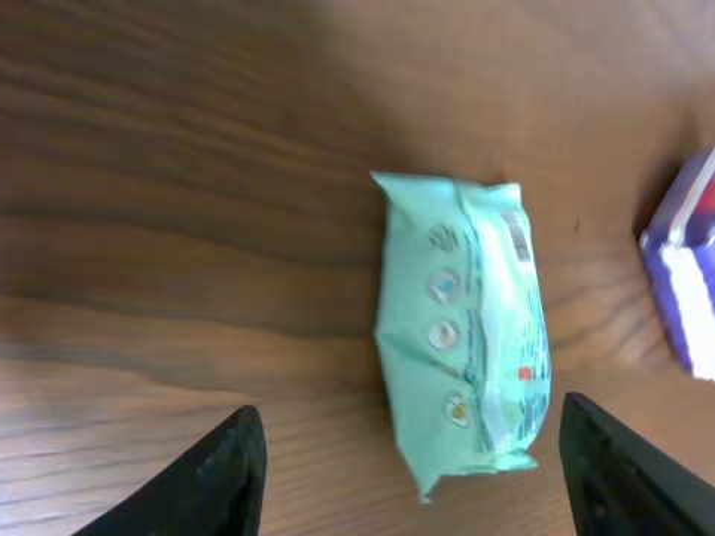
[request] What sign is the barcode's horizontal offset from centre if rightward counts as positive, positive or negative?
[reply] Positive
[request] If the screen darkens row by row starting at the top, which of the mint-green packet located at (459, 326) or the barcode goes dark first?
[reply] The barcode
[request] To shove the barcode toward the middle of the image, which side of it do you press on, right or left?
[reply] Right
